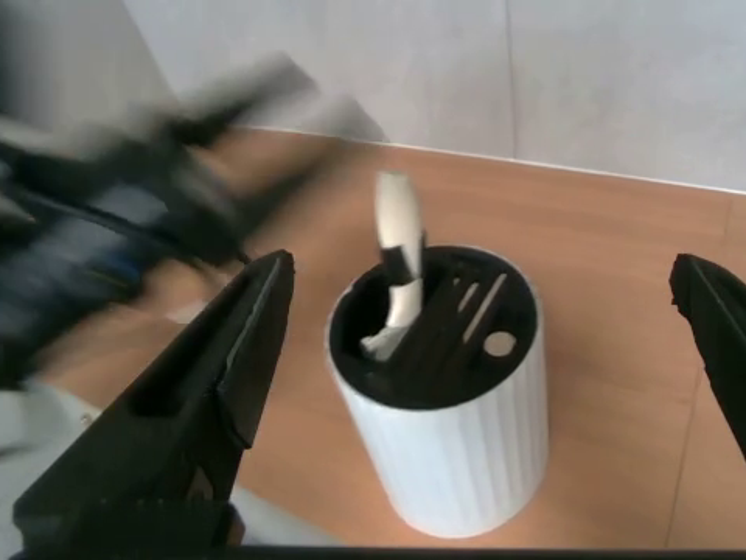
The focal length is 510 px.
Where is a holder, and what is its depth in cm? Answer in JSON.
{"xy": [448, 428], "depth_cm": 29.7}
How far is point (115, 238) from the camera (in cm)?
21.5
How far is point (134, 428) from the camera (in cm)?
7.1
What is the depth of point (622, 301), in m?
0.573
